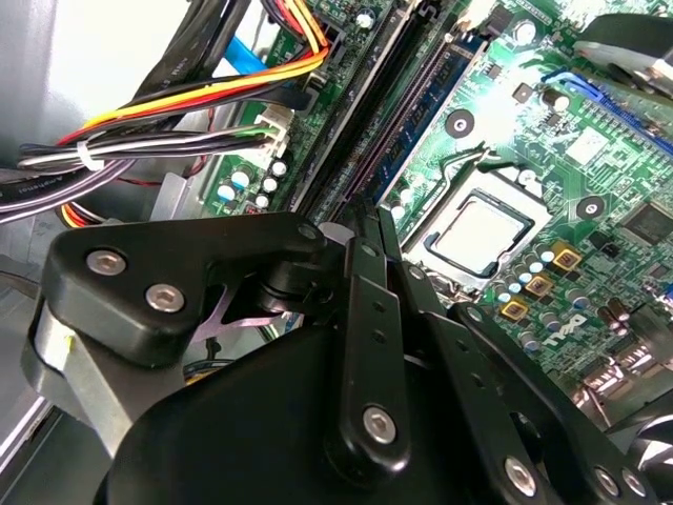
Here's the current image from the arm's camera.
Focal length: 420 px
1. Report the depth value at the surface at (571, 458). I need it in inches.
3.3 inches
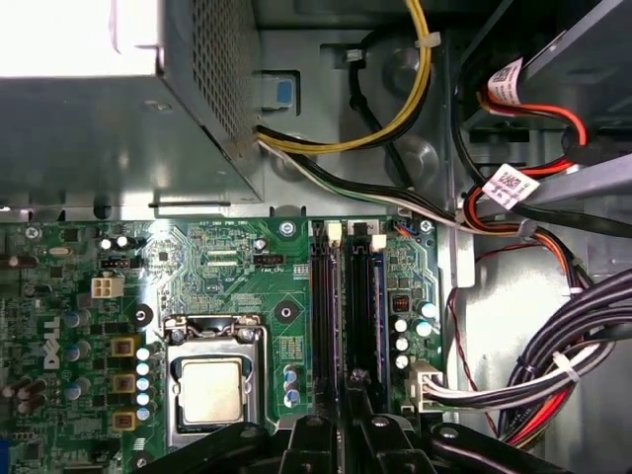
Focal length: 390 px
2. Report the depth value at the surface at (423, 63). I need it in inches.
5.8 inches
